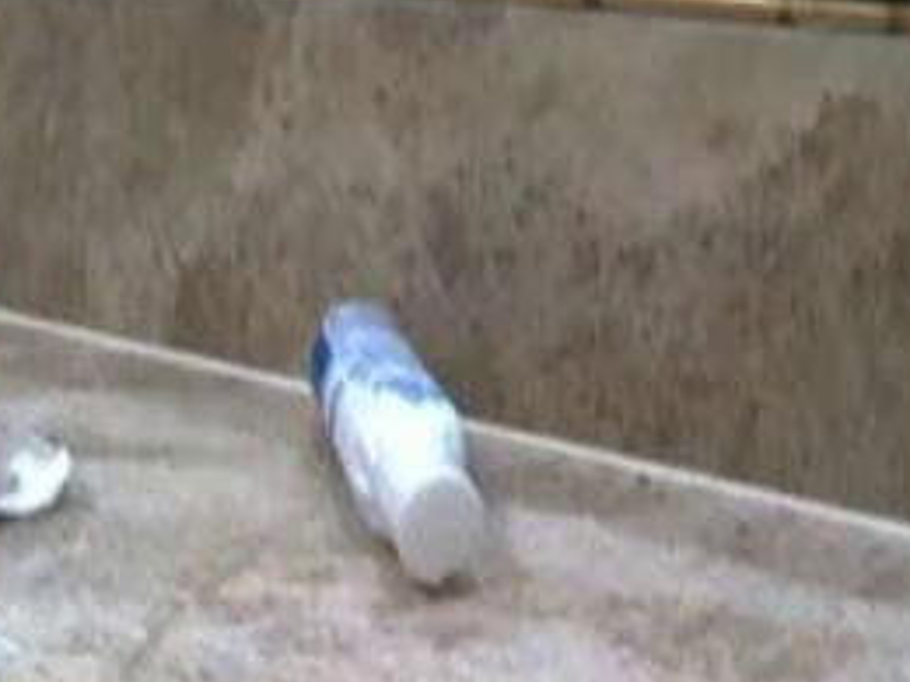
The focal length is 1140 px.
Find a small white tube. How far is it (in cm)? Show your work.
Pixel: (393, 421)
Edge pixels: (341, 464), (457, 417)
Apparent size = sqrt((457 - 341)^2 + (464 - 417)^2) = 125 px
True size: about 4.2 cm
Distance = focal length * true size / apparent size = 1140 * 4.2 / 125 = 38.3 cm
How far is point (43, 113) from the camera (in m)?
0.520
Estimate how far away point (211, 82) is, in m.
0.477
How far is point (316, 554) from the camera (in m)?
0.363
